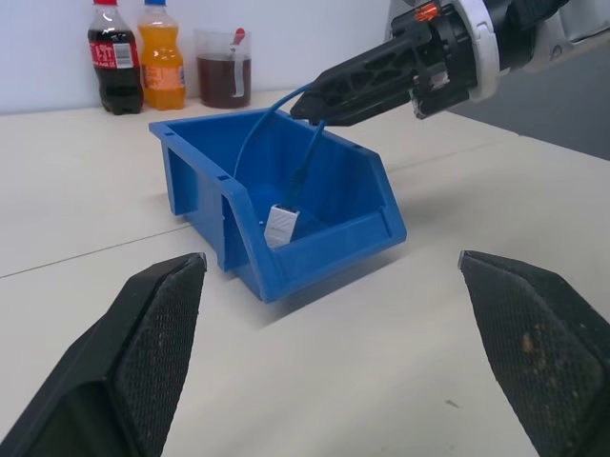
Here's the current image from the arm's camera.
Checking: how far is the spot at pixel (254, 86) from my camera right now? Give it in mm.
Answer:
742
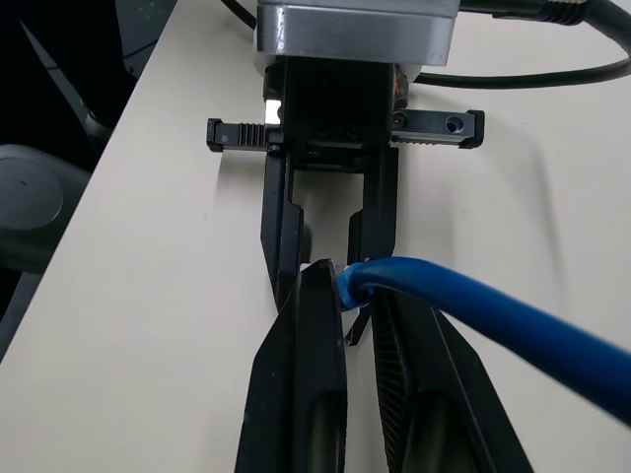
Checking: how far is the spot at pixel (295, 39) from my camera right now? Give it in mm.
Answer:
88
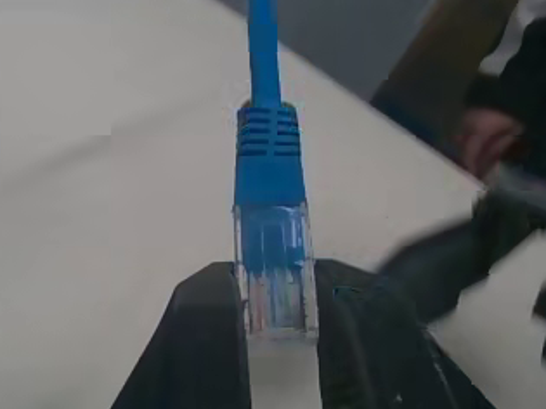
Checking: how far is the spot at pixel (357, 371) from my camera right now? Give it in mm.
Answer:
70
